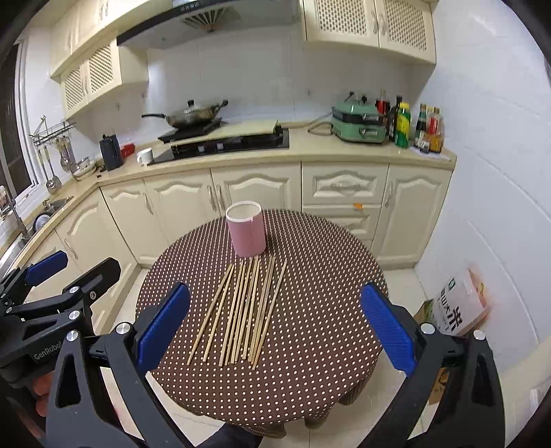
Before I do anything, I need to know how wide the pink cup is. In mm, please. 76 mm
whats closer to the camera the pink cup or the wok the pink cup
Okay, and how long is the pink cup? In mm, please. 131 mm
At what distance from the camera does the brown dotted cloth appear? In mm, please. 298 mm
